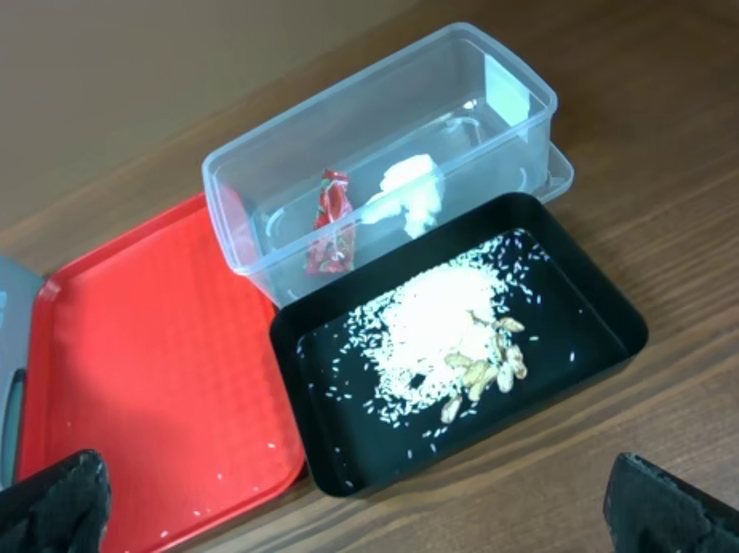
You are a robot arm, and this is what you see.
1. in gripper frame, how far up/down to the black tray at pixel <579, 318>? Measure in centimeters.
12.9 centimeters down
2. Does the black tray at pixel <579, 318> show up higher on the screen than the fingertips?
yes
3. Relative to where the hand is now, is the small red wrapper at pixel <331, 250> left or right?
left
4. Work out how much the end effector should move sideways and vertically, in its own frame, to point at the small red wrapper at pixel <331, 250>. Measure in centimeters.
2.4 centimeters left and 8.9 centimeters down
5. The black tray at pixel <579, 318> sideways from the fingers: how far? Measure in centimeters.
18.0 centimeters right
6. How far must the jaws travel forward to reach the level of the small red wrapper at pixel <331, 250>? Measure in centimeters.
35.4 centimeters
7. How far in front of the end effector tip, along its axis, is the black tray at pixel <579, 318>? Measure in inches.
11.9 inches
